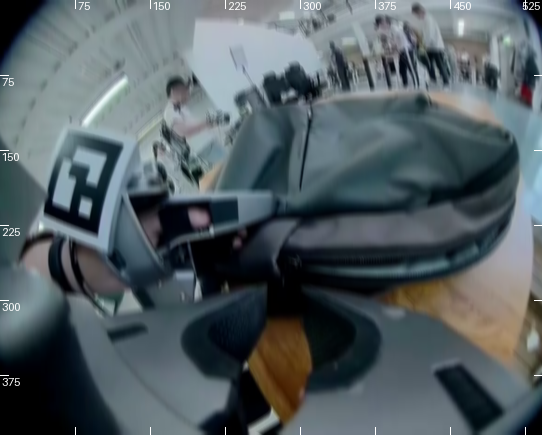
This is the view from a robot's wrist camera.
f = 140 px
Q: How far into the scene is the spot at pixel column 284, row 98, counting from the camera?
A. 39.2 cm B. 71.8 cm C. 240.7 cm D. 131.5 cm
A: C
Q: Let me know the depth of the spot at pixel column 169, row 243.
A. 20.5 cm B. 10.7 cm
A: B
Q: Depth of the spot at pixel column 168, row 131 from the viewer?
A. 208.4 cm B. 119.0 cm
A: B
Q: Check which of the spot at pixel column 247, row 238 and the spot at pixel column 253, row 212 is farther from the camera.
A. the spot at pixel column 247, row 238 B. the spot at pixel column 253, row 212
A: A
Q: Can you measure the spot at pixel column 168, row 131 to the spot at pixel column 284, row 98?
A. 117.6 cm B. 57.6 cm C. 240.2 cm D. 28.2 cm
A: C
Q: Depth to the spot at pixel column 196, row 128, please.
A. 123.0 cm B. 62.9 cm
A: A
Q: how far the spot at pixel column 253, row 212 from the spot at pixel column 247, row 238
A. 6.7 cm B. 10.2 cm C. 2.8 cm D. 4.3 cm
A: D
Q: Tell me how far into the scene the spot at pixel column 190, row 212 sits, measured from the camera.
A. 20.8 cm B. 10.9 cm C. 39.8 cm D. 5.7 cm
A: B
